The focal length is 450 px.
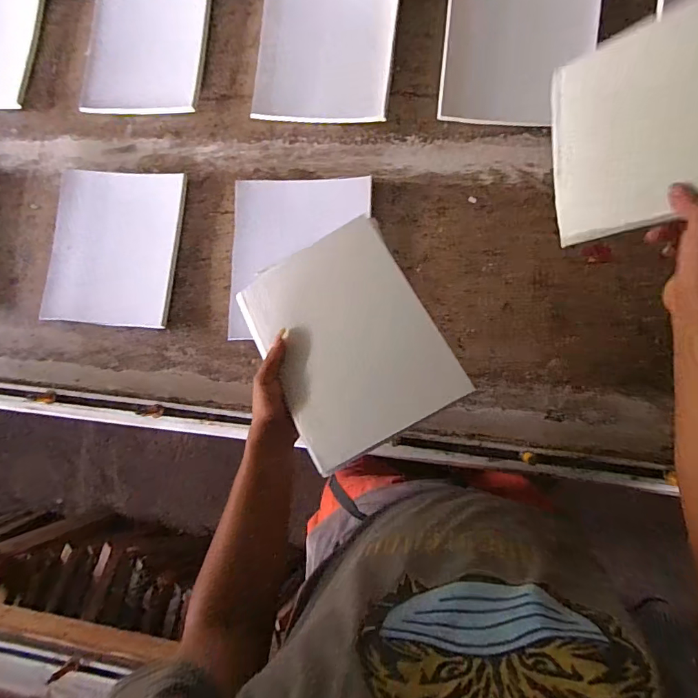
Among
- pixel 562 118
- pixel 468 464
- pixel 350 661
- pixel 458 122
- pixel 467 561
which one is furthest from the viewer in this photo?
pixel 458 122

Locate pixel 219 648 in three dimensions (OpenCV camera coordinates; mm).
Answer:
(-130, 300, 452)

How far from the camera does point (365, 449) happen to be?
52.6cm

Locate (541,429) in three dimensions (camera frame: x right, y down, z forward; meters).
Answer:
(0.288, 0.120, 0.674)

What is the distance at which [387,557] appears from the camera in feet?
1.36

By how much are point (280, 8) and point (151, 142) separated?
0.31 meters

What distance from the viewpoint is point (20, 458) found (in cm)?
150.1

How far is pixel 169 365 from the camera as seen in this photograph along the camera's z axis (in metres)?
0.76

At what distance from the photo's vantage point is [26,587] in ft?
3.47

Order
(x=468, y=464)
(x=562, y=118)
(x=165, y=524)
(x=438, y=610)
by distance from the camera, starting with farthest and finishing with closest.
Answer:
(x=165, y=524)
(x=468, y=464)
(x=562, y=118)
(x=438, y=610)

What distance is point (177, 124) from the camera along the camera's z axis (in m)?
0.79

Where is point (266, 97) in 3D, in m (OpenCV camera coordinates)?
(-0.137, -0.416, 0.746)

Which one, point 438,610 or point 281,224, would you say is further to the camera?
point 281,224

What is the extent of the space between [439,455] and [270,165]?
550mm

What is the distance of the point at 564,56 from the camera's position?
2.274 ft

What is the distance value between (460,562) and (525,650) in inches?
4.18

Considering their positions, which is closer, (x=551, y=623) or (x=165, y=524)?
(x=551, y=623)

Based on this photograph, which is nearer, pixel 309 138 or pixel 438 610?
pixel 438 610

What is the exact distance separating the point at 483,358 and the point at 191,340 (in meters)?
0.48

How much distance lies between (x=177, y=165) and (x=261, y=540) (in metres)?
0.63

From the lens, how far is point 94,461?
149.2 cm

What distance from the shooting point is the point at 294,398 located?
56.7 centimetres

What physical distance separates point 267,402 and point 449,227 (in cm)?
40.3
